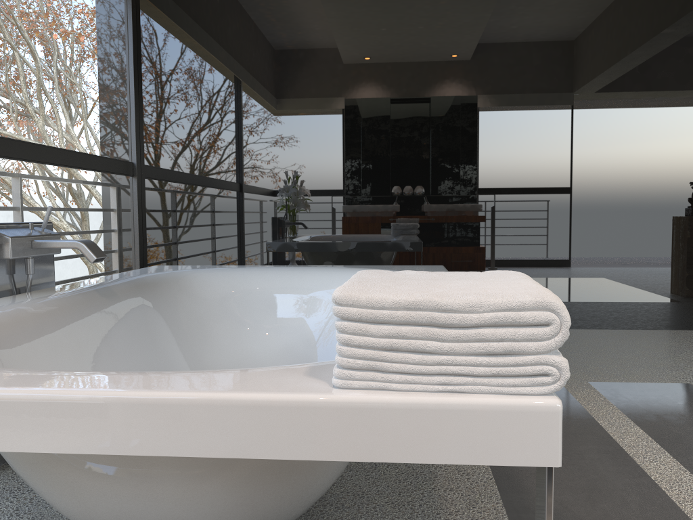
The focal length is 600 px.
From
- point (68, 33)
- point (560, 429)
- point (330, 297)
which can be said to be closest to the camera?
point (560, 429)

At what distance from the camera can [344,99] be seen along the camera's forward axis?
3.82 m

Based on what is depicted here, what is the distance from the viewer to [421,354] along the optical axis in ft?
2.52

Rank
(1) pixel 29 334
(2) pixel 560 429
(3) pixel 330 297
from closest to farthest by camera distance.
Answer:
(2) pixel 560 429 → (1) pixel 29 334 → (3) pixel 330 297

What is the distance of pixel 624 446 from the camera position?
6.17ft

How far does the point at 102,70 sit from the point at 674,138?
6.29m

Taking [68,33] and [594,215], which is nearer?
[594,215]

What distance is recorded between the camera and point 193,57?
3.88m

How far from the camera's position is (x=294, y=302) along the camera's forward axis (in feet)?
8.30

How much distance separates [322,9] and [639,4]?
1.93 m

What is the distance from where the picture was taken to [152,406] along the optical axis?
2.54 feet

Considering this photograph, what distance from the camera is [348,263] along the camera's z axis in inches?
153

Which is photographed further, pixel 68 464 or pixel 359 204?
pixel 359 204

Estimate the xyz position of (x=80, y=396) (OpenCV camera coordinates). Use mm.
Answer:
(-346, 185, 781)

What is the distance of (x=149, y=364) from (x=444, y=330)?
153cm

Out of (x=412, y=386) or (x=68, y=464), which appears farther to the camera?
(x=68, y=464)

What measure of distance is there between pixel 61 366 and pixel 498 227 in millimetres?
2823

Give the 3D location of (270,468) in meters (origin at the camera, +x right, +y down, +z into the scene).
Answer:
(-0.13, 0.38, 1.06)

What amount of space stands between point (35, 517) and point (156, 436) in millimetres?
952

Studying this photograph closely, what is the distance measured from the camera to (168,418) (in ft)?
2.53

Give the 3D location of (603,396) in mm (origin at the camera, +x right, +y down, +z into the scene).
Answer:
(1026, 569, 2398)

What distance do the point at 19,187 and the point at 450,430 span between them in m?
5.57

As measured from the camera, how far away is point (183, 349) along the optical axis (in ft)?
7.52
